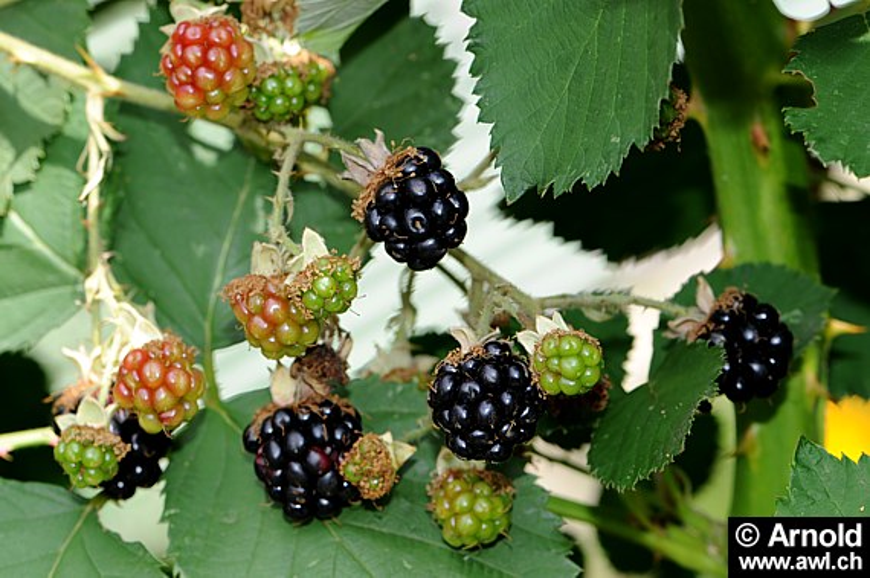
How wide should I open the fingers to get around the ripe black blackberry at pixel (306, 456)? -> 2 centimetres or so.
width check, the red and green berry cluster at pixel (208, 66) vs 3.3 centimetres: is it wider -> no
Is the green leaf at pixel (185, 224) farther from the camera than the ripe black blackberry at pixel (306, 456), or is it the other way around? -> I think the green leaf.
